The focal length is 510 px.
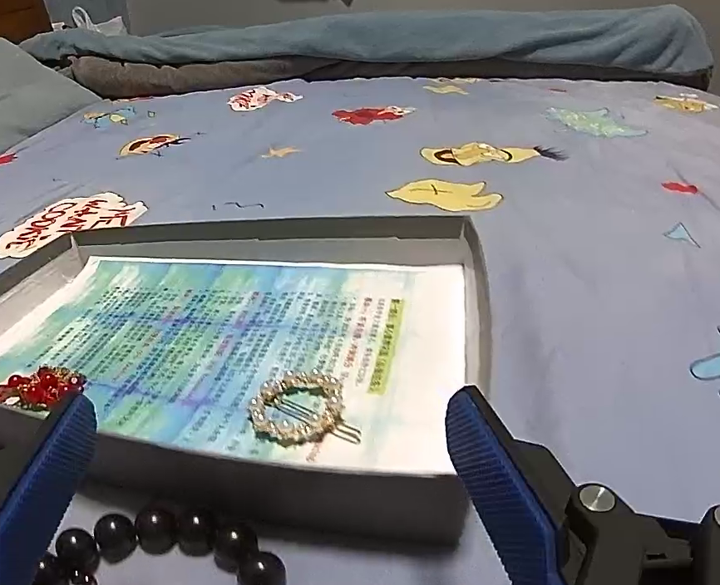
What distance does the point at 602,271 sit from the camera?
0.288 meters

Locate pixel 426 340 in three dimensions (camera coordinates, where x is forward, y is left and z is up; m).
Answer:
(0.247, -0.032, -0.023)

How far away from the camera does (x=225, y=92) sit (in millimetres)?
1030

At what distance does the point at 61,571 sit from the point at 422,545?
0.385 ft

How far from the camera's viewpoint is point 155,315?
28.6cm

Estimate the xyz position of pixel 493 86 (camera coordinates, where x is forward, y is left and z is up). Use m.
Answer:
(0.923, -0.274, 0.394)

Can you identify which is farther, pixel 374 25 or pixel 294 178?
pixel 374 25

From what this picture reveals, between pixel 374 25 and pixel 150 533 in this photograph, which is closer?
pixel 150 533

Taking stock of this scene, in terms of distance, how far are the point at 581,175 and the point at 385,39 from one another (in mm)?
791

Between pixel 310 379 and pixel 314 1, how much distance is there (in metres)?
2.275

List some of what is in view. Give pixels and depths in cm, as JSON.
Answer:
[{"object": "round pearl hair clip", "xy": [298, 408], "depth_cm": 21.2}]

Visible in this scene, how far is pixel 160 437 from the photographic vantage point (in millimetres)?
198

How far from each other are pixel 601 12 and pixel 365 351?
1145 mm

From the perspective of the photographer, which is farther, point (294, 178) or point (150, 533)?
point (294, 178)

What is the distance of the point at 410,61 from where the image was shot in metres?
1.071

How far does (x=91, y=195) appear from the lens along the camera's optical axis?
20.54 inches

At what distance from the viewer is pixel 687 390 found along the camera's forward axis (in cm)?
19.2

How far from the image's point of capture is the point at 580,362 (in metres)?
0.218
